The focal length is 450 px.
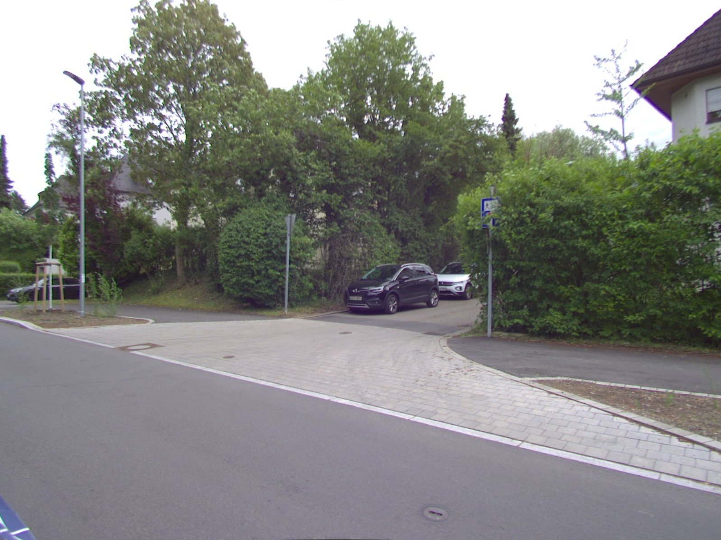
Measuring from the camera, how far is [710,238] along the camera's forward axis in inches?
296

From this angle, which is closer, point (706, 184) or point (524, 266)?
point (706, 184)

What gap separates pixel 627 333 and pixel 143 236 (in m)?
22.4

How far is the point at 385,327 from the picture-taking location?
11949 mm

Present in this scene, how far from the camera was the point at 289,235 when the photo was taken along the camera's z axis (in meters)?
14.1

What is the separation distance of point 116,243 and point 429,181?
15.7 meters

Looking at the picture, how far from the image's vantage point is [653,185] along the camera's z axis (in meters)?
8.12

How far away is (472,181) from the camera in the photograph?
71.2ft

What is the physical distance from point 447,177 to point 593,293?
444 inches

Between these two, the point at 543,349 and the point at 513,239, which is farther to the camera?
the point at 513,239

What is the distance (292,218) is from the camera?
14060 mm

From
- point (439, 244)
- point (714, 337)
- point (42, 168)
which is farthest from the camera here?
point (439, 244)

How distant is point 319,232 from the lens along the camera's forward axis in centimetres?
1668

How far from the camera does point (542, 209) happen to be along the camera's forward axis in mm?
9081

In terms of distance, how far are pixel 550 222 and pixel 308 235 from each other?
9.07 metres

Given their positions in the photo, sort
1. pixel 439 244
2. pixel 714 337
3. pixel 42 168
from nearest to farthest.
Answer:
pixel 714 337
pixel 42 168
pixel 439 244

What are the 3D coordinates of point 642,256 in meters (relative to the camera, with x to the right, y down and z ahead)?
(4.85, -0.23, 7.99)

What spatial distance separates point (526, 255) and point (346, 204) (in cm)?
1007

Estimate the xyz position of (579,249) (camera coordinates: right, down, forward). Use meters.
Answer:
(4.15, -0.37, 8.74)

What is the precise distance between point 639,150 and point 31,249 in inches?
1592

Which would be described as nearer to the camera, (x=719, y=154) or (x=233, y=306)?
(x=719, y=154)

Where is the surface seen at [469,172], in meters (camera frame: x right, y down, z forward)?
(4.50, -3.92, 18.81)

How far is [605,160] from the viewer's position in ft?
30.7
